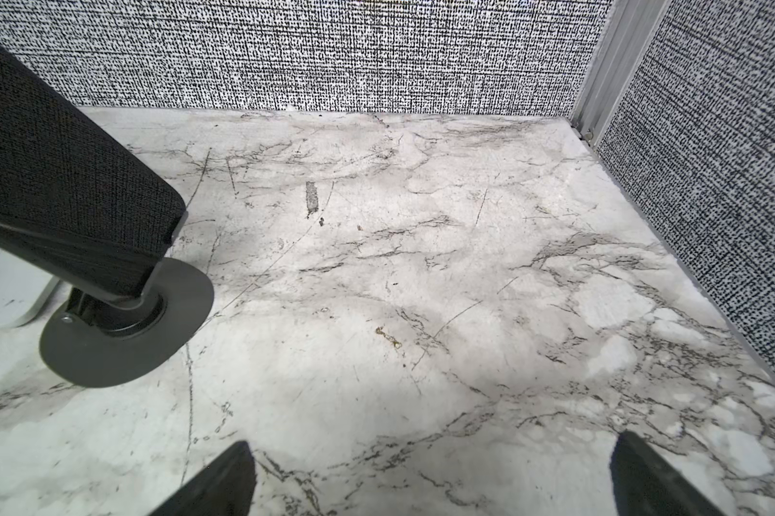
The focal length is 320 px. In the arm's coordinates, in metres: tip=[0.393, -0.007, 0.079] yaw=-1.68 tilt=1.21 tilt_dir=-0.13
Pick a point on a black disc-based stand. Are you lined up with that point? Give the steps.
Black disc-based stand: pixel (129, 329)
Spot straight below the gripper: (401, 507)
Error right in the picture ≈ -0.154 m
Error up in the picture ≈ 0.078 m
Picture right, in the arm's axes = (cos(yaw), sin(yaw)) = (cos(-1.68), sin(-1.68)) = (-0.109, -0.994)
Picture up, in the arm's axes = (-sin(yaw), cos(yaw)) = (0.994, -0.109)
Move = error right · picture right + error up · picture up = -0.154 · (-0.109, -0.994) + 0.078 · (0.994, -0.109) = (0.094, 0.145) m
Target = tip + move = (0.393, -0.007) + (0.094, 0.145) = (0.487, 0.138) m
Length of the move = √(0.094² + 0.145²) = 0.173 m
Lined up (within 0.02 m)? 0.173 ≥ 0.02, so no
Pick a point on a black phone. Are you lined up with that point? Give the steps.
Black phone: pixel (55, 149)
Spot straight below the gripper: (401, 507)
Error right in the picture ≈ -0.150 m
Error up in the picture ≈ 0.102 m
Picture right, in the arm's axes = (cos(yaw), sin(yaw)) = (cos(-1.68), sin(-1.68)) = (-0.109, -0.994)
Picture up, in the arm's axes = (-sin(yaw), cos(yaw)) = (0.994, -0.109)
Move = error right · picture right + error up · picture up = -0.150 · (-0.109, -0.994) + 0.102 · (0.994, -0.109) = (0.118, 0.138) m
Target = tip + move = (0.393, -0.007) + (0.118, 0.138) = (0.511, 0.131) m
Length of the move = √(0.118² + 0.138²) = 0.182 m
Lined up (within 0.02 m)? 0.182 ≥ 0.02, so no
